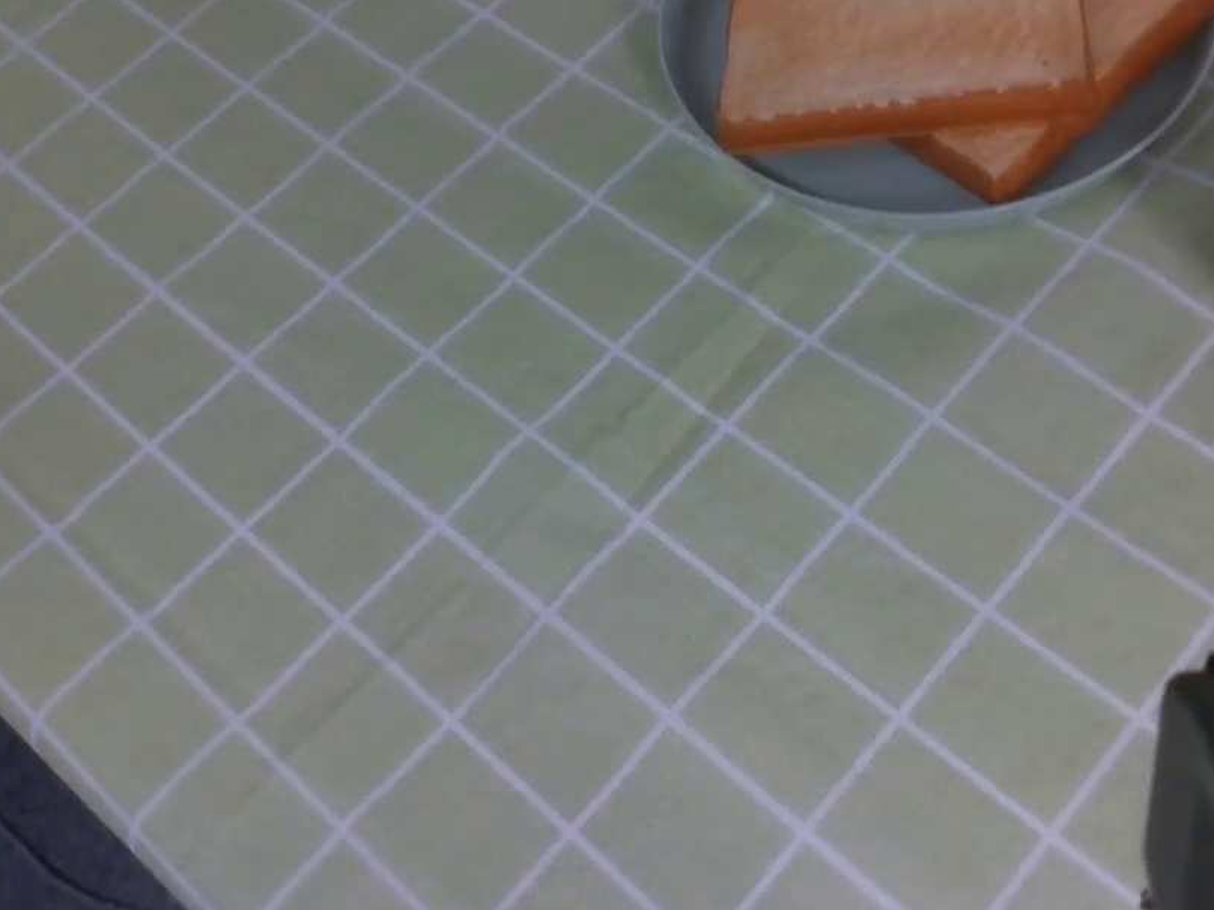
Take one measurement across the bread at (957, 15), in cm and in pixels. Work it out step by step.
True span ≈ 11.2 cm
Edges: (731, 15), (1082, 15)
Span in the image = 1082 - 731 = 351 px
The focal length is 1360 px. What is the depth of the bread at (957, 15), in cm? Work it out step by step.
Depth = focal length × true span / span in the image = 1360 × 11.2 / 351 = 43.4 cm
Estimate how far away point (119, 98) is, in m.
0.525
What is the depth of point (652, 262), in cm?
45.2
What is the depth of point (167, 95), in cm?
52.2
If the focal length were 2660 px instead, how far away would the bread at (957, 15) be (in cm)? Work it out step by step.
Depth = focal length × true span / span in the image = 2660 × 11.2 / 351 = 84.9 cm
